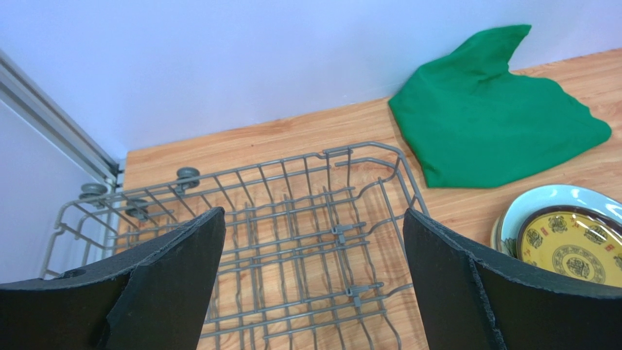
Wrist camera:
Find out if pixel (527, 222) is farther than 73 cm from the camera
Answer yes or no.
no
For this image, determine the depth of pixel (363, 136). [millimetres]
about 538 mm
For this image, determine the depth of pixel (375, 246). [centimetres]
about 43.2 cm
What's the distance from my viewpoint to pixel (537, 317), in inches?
about 2.4 in
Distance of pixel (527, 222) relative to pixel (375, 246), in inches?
about 7.6 in
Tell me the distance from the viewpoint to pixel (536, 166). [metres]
about 0.474 m
